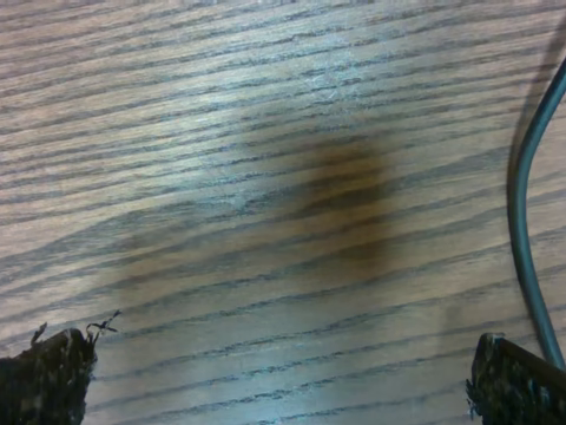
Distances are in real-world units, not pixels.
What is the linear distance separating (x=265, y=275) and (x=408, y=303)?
4.4 centimetres

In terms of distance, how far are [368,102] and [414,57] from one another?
17 millimetres

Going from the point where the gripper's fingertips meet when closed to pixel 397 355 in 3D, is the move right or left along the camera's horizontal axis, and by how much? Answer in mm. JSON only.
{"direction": "right", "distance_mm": 35}

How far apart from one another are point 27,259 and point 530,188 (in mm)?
153

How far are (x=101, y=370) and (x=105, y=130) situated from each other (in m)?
0.08

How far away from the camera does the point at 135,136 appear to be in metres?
0.11

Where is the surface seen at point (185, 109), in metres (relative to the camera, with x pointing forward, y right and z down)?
(0.110, -0.028, -0.030)

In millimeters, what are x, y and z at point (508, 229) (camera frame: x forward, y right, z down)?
(111, 66, 5)

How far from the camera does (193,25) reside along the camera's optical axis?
0.349 feet

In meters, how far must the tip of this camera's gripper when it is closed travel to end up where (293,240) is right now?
0.03

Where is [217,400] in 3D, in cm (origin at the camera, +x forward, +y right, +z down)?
(12.4, -2.1, 6.1)

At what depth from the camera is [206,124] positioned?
11.1cm

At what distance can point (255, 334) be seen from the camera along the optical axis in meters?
0.12

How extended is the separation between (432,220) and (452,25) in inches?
2.13

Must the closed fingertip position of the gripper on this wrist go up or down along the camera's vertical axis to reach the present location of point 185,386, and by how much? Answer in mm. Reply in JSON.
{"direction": "down", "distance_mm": 22}

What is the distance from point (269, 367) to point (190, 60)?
0.10 metres

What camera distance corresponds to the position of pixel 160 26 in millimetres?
107

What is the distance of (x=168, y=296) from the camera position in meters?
0.12

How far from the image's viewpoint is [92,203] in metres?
0.12

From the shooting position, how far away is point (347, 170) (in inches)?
4.35

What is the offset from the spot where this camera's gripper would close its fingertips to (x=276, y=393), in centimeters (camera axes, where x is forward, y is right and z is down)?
(2.8, -0.3, 2.4)

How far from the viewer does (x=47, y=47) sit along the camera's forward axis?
0.11 m
